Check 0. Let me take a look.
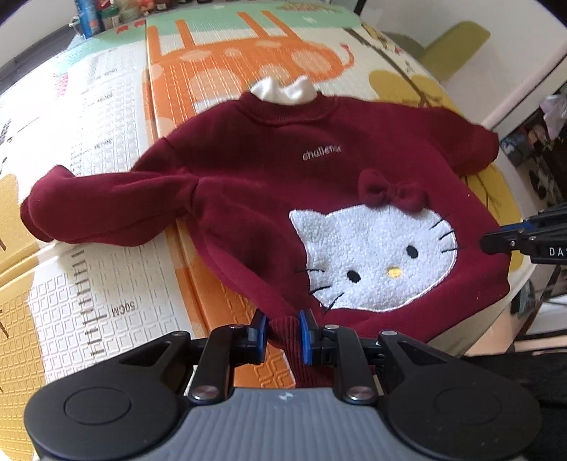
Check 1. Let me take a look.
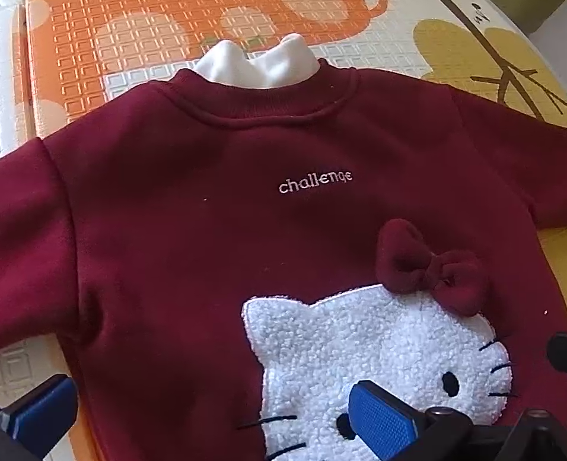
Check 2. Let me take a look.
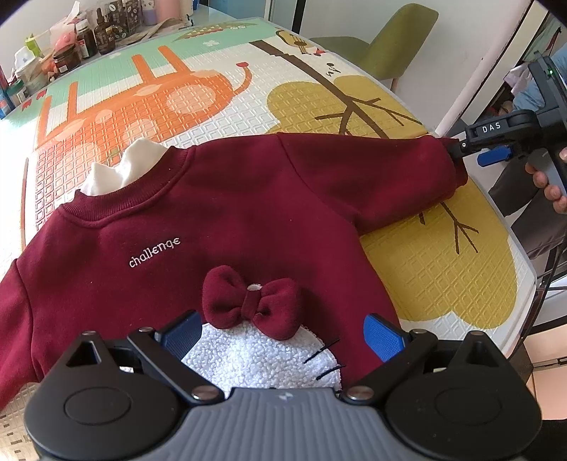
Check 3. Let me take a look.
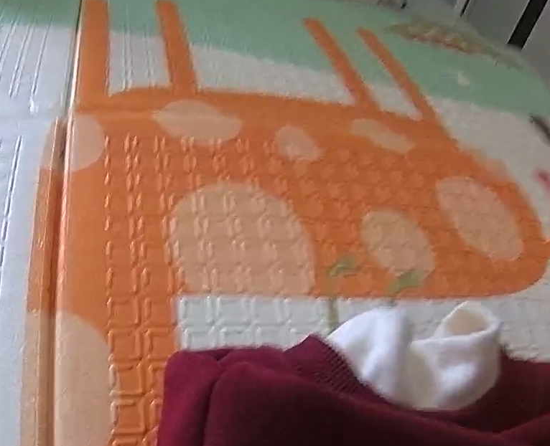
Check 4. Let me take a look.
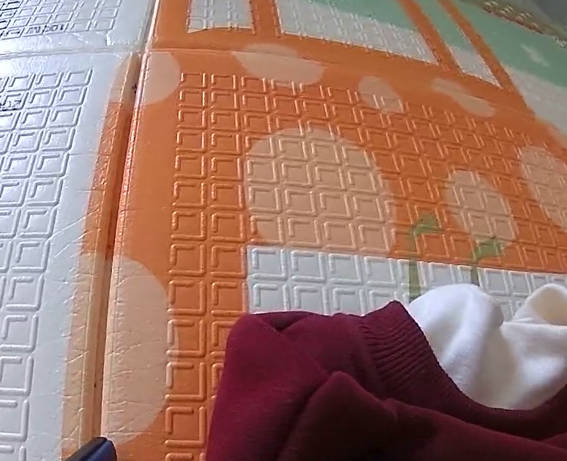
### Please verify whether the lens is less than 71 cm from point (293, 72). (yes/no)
yes

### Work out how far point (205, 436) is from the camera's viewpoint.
15.7 cm

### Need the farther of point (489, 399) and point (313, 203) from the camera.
point (313, 203)

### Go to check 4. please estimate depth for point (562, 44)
53.3 cm

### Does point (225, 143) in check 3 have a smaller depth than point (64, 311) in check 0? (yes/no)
no

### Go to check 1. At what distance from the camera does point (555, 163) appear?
36.4 cm

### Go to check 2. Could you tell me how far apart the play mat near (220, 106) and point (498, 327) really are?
45.7 cm

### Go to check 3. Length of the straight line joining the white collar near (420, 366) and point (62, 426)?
15.3 cm

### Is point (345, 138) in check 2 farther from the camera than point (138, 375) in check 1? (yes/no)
yes

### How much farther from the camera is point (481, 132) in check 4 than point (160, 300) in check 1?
8.8 cm

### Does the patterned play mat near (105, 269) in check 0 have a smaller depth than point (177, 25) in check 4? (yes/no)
yes

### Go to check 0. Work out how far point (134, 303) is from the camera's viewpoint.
22.6 cm

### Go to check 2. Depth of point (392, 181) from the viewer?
26.8 cm

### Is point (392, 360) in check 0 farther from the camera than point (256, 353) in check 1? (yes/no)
no

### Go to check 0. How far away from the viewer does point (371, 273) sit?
22.4 cm

